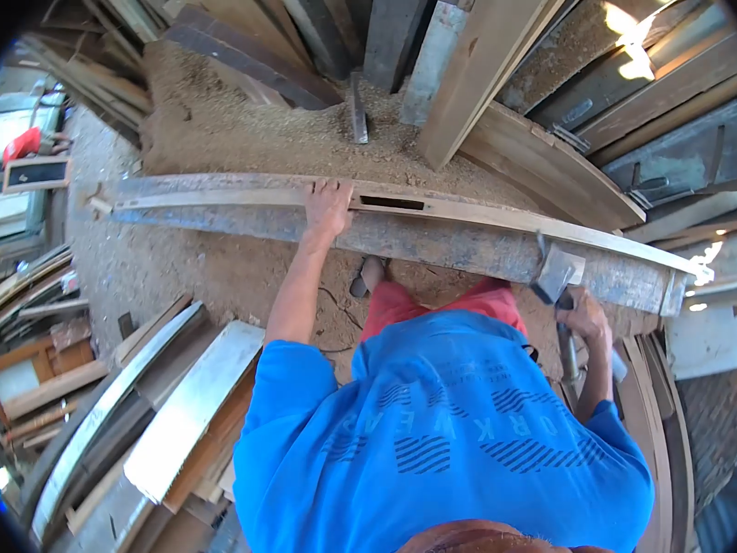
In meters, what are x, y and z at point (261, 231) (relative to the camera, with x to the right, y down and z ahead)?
(-0.290, -0.122, 0.725)

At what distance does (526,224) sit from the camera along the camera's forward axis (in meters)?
0.500

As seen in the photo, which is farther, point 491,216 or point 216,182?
point 216,182

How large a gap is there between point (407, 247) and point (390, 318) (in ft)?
0.581

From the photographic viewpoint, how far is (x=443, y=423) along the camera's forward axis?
23.7cm

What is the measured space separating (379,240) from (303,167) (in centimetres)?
57.7

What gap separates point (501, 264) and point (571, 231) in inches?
7.99

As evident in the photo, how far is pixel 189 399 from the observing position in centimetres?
103.1

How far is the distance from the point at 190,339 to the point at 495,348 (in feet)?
5.498

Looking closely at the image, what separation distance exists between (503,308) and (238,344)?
1254mm

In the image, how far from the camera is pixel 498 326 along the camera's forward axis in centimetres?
53.8

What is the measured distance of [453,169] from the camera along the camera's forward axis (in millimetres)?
1033

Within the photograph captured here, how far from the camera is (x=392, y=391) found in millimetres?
302

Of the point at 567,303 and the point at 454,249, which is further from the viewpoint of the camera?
the point at 454,249

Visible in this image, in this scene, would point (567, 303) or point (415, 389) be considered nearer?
point (415, 389)

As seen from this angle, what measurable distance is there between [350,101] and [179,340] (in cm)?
157.3

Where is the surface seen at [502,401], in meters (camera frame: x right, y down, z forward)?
(0.148, 0.139, 0.269)

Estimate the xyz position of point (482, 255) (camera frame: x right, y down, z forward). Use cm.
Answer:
(27.6, -5.2, 64.7)

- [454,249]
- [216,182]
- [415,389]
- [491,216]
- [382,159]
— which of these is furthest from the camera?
[382,159]

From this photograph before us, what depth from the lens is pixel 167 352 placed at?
136.7 cm

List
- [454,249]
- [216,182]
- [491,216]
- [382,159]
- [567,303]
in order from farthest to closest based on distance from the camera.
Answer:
[382,159] > [216,182] > [454,249] > [491,216] > [567,303]

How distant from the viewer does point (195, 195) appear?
628 mm

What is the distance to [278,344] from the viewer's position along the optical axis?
0.405 meters
